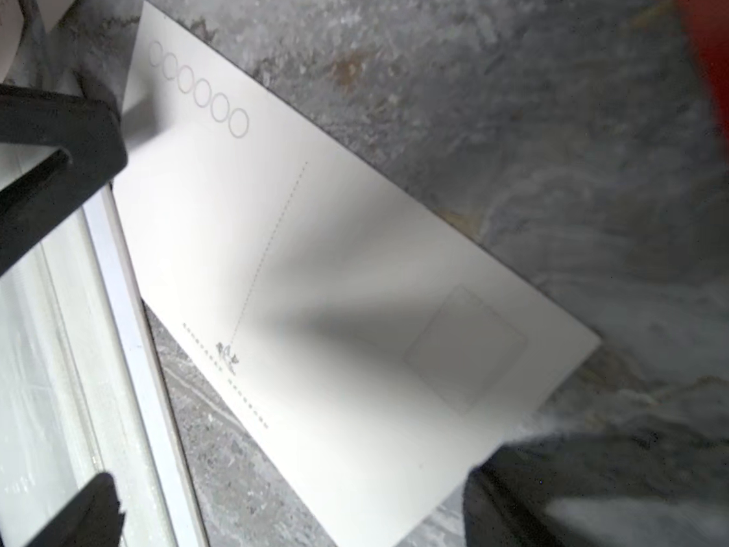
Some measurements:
<question>Looking at this photo, would you say the surface at (95, 418) is nearer to the camera than the surface at (199, 393)? True or false?</question>
<answer>false</answer>
<question>The surface at (11, 344) is how far from the camera?</question>
<answer>19.7cm.</answer>
<question>How far into the scene is the surface at (506, 297), counting from the camera?</question>
<answer>It's 8.9cm away.</answer>
<question>Compare the depth of the surface at (167, 267) and the surface at (85, 416). Which is farther?</question>
<answer>Looks like the surface at (85, 416).</answer>
<question>How far is the surface at (167, 274) from where the picture was taken?</question>
<answer>It's roughly 14.0cm from the lens.</answer>
<question>How far apart, point to point, are the surface at (199, 393) and the surface at (95, 418)?</question>
<answer>Just about 7.1cm.</answer>
<question>How far is it from the surface at (85, 416) over to the surface at (167, 267)?</question>
<answer>9.4cm or so.</answer>
